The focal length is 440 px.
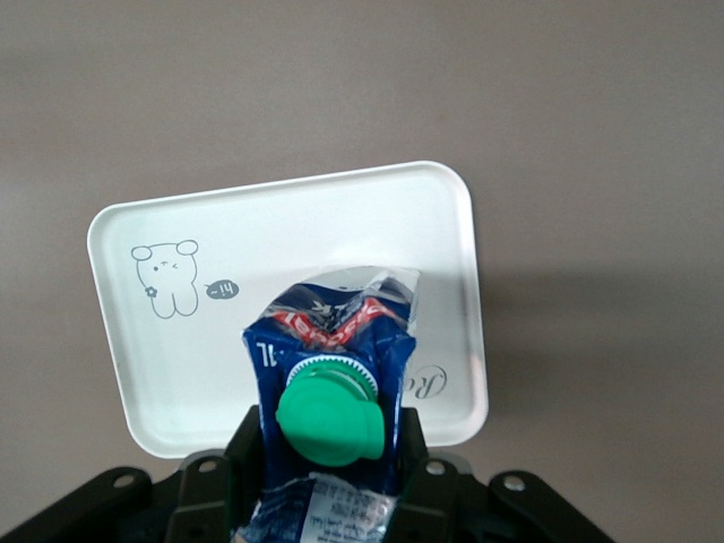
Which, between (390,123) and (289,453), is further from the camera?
(390,123)

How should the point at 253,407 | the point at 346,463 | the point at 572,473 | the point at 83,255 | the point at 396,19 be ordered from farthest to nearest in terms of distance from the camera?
1. the point at 83,255
2. the point at 572,473
3. the point at 396,19
4. the point at 253,407
5. the point at 346,463

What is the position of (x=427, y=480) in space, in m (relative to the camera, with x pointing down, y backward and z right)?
(0.053, -0.111, 0.016)

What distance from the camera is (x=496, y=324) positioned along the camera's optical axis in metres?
0.339

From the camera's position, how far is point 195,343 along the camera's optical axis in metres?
0.375

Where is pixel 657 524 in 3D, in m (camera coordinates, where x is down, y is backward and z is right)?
(0.201, -0.347, 0.234)

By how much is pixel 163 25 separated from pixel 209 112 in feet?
0.245

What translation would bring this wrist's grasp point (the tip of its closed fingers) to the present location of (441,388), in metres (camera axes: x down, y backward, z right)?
(0.033, -0.187, 0.073)

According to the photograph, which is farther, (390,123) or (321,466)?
(390,123)

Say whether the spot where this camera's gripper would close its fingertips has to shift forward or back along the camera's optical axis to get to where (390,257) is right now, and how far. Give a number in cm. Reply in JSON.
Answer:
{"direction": "forward", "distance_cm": 17.6}

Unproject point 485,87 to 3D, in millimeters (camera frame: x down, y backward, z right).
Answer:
(-133, -313, 87)

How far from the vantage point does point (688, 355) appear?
1.062 feet

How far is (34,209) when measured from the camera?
0.375 metres

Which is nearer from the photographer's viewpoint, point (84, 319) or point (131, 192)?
point (131, 192)

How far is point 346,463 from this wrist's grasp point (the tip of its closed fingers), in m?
0.031

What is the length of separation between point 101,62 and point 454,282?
1.083 feet

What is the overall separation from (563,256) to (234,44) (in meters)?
0.295

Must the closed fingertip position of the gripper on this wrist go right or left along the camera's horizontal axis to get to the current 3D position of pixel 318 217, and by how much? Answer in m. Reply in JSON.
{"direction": "left", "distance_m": 0.025}

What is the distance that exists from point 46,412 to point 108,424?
0.062 m

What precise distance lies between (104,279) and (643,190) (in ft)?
1.417

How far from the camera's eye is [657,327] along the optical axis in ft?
1.061

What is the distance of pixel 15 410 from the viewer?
410mm

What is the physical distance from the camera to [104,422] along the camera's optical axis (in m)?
0.400

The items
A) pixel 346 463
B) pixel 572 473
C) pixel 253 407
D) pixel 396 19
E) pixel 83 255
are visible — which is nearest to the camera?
pixel 346 463

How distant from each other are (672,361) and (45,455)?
553 mm

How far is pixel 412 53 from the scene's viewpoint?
0.316m

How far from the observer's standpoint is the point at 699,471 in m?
0.336
